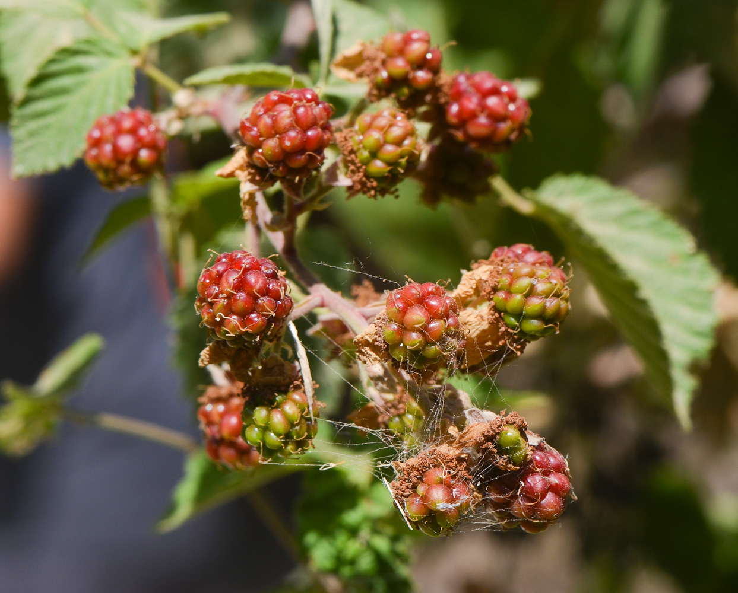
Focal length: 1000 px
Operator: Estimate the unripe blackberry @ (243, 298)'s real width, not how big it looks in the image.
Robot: 0.4 inches
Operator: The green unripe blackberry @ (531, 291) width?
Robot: 0.4 inches
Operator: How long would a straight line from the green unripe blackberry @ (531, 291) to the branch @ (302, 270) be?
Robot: 1.2 inches
